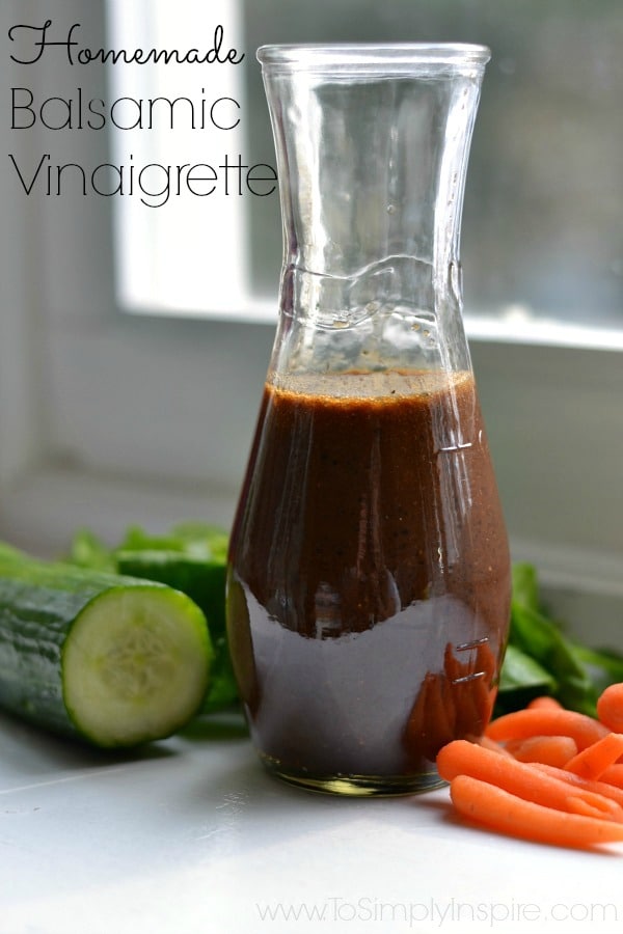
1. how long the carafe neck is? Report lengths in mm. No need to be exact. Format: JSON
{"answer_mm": 80}
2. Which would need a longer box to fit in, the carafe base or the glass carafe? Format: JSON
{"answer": "glass carafe"}
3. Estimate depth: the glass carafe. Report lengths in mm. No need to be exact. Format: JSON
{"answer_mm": 489}
